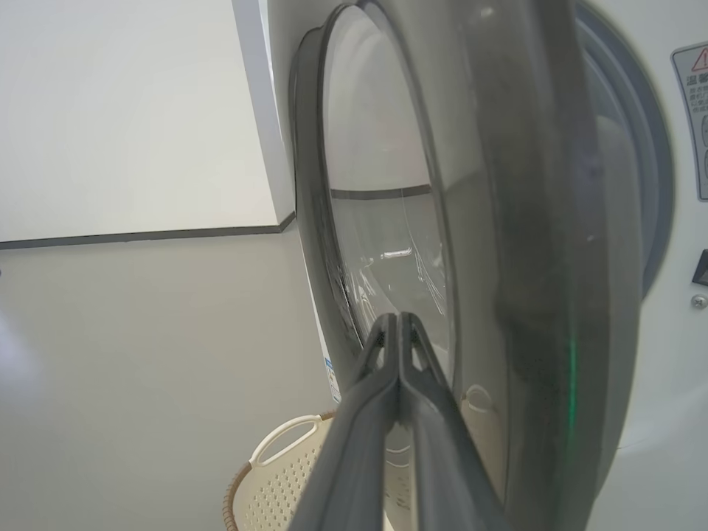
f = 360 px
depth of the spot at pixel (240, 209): 1.634 m
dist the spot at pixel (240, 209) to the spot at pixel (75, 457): 1.139 m
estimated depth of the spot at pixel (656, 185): 0.182 m
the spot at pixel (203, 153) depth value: 1.596 m
